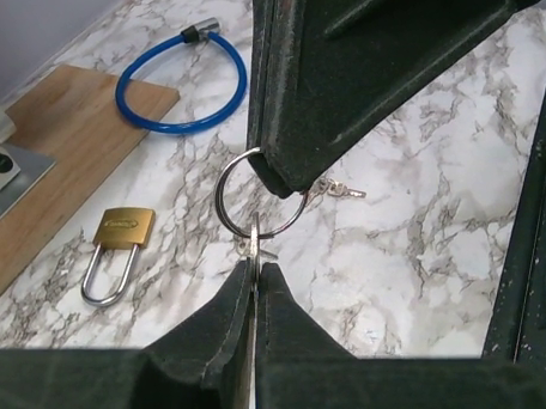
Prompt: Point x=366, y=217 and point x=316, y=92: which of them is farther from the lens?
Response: Point x=366, y=217

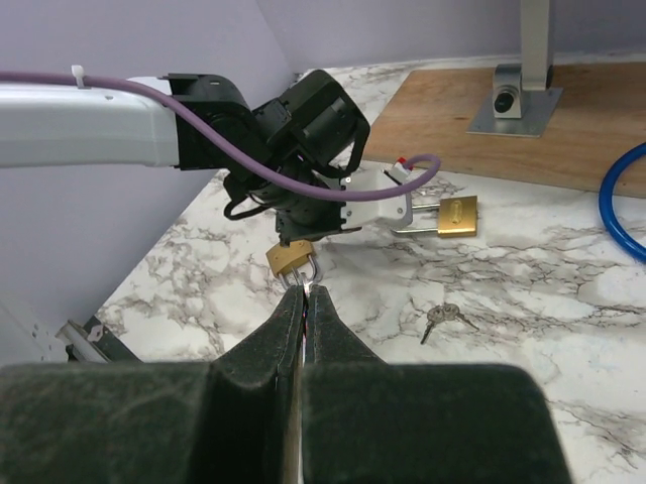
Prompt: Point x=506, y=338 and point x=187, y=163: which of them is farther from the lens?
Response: Point x=506, y=338

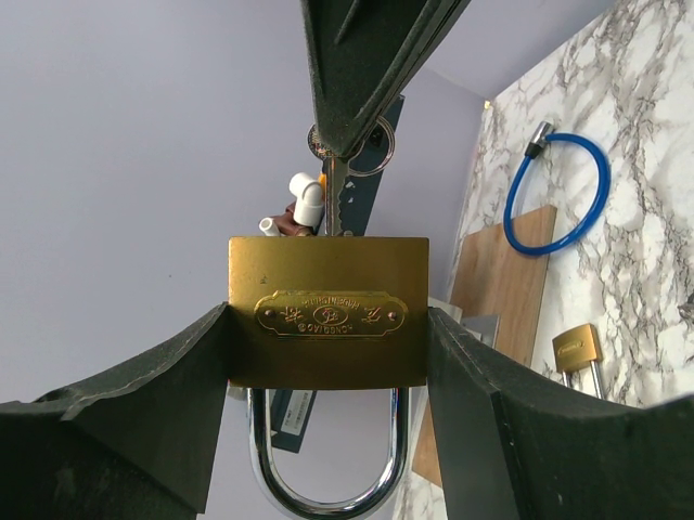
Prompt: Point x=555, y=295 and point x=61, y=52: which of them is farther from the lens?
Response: Point x=61, y=52

